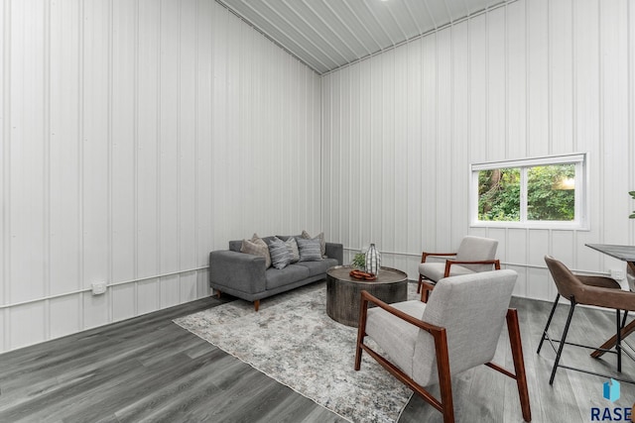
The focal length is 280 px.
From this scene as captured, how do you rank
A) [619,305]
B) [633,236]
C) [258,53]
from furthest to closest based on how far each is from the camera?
[258,53] > [633,236] > [619,305]

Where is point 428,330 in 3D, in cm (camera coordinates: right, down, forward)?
(57, 61, 142)

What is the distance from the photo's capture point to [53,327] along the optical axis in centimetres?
256

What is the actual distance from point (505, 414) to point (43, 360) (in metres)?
3.36

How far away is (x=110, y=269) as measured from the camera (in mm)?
2922

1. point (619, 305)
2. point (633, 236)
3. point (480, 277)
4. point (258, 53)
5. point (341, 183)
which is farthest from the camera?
point (341, 183)

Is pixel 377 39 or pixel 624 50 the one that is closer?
pixel 624 50

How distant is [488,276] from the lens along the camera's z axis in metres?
1.46

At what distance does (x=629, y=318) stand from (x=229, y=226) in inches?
199

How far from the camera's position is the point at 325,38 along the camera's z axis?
476cm

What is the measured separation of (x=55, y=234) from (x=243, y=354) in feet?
6.83

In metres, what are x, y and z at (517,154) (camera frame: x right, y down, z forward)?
(2.76, -0.79, 3.81)

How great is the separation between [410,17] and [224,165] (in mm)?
3634

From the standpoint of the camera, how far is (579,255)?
3.45 meters

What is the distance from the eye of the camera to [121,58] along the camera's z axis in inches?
117

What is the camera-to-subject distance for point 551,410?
1661 millimetres

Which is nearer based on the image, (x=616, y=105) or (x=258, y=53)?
(x=616, y=105)

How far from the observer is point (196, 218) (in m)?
3.69

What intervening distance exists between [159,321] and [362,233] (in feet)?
11.6

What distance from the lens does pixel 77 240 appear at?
2.70 metres

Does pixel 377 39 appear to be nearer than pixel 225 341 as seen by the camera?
No

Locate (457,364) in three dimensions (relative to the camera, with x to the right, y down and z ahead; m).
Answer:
(0.77, 0.84, 1.52)

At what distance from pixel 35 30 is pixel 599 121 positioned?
5.99 meters
